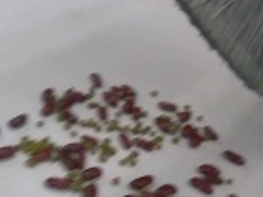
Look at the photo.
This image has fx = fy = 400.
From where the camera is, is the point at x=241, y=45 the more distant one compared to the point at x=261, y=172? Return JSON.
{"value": false}
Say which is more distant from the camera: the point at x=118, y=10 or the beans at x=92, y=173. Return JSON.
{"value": "point at x=118, y=10"}
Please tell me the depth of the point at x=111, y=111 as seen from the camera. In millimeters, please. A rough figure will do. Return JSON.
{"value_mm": 311}
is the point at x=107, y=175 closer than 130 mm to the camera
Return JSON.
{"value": false}
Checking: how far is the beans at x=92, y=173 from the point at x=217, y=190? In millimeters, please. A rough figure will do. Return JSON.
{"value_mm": 85}
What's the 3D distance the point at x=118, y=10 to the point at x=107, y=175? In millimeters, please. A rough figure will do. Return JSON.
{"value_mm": 254}
